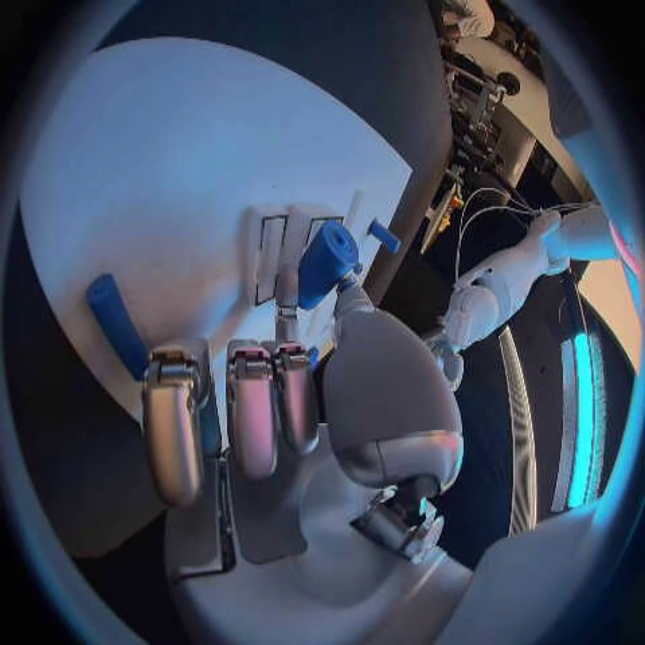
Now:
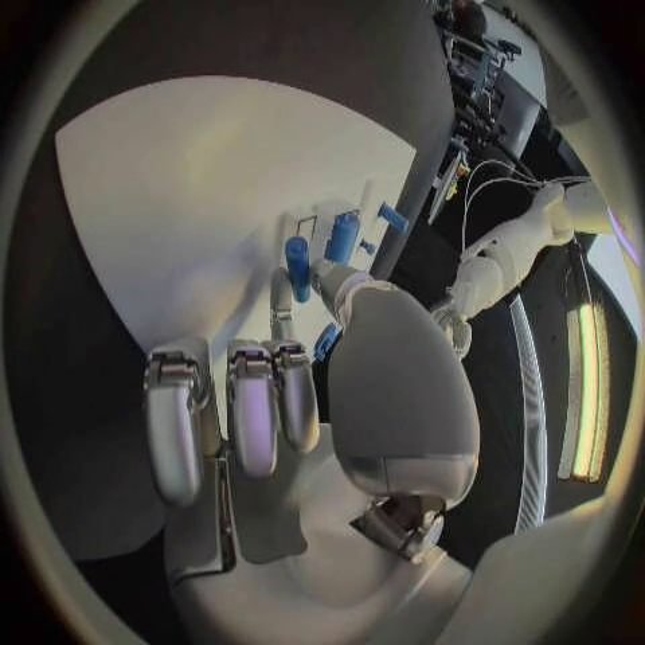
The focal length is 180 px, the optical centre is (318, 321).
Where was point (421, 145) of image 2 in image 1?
[417, 164]
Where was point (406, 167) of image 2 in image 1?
[401, 185]
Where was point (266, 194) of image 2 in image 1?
[225, 181]
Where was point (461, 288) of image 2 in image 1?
[454, 317]
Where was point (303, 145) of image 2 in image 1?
[275, 129]
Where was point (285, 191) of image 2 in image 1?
[251, 181]
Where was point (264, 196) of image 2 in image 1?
[222, 183]
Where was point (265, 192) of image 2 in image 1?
[223, 179]
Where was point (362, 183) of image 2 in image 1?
[350, 191]
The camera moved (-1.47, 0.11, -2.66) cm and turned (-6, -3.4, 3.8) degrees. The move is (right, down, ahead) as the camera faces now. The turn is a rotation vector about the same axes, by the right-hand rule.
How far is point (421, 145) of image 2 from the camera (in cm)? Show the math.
Match in image 1: (417, 164)
Lens distortion: too large to triangulate
Depth by eye ≈ 23.3 cm
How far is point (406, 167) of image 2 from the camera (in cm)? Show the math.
Match in image 1: (401, 185)
Lens distortion: too large to triangulate
Depth by eye ≈ 23.3 cm
